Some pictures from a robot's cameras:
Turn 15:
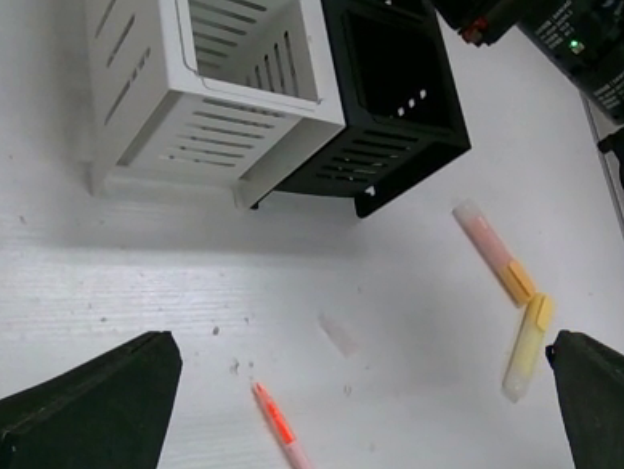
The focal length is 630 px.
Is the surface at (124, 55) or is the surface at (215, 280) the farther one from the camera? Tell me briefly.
Farther: the surface at (215, 280)
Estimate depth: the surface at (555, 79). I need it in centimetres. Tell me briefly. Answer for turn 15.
Close to 81.0 cm.
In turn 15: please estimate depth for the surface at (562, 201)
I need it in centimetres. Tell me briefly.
It's 71.1 cm away.
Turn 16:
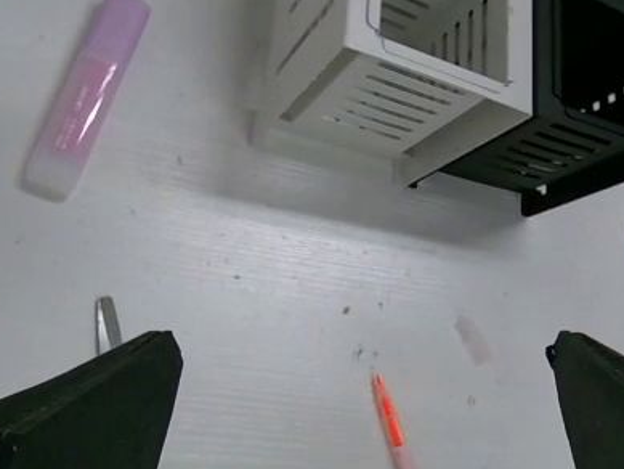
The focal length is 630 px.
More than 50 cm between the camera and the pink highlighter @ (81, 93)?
No.
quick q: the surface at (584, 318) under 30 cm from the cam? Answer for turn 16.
No.
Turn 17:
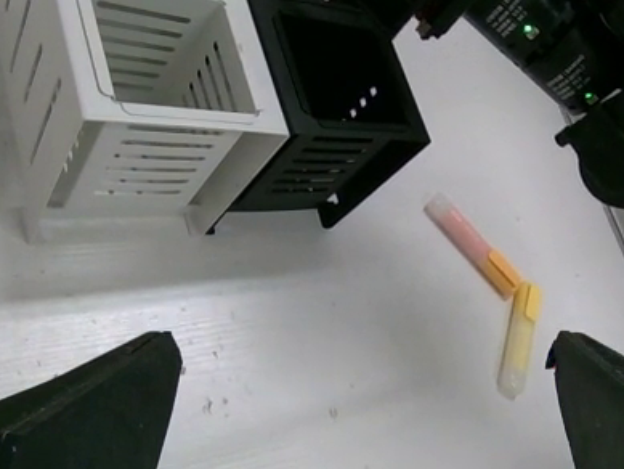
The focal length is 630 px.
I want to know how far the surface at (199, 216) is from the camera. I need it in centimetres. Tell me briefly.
The camera is 43.6 cm from the surface at (199, 216).
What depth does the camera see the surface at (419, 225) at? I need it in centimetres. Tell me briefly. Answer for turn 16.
Approximately 42.4 cm.
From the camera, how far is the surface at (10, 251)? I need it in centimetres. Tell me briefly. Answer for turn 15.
Roughly 37.7 cm from the viewpoint.
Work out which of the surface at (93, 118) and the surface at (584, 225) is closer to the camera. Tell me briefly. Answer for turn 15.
Pretty sure it's the surface at (93, 118).
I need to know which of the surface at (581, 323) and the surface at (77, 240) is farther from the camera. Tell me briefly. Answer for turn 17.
The surface at (581, 323), it's more distant.
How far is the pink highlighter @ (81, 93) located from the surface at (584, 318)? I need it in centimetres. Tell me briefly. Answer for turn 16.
It's about 37.5 cm.
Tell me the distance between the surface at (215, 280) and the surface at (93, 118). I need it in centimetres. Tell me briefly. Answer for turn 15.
Straight line: 13.2 cm.
